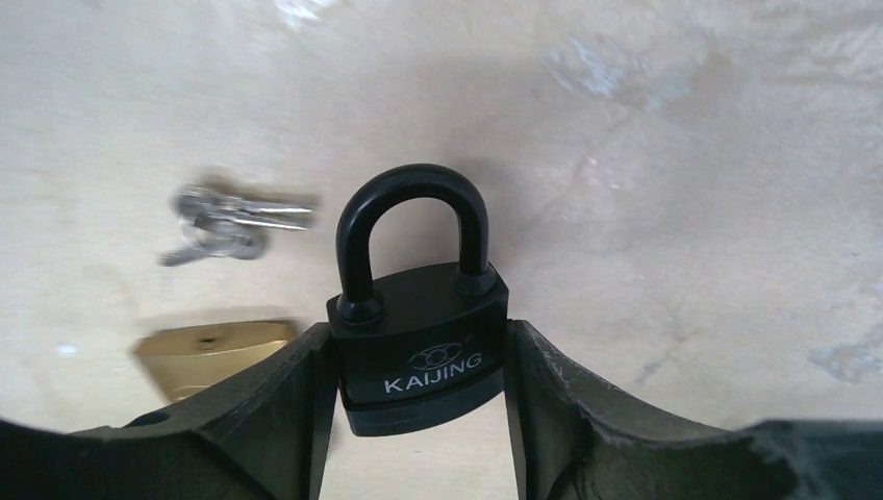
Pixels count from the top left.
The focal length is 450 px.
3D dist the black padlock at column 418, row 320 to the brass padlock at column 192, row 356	0.107 m
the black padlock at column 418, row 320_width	0.052 m
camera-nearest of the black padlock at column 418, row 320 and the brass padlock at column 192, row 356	The black padlock
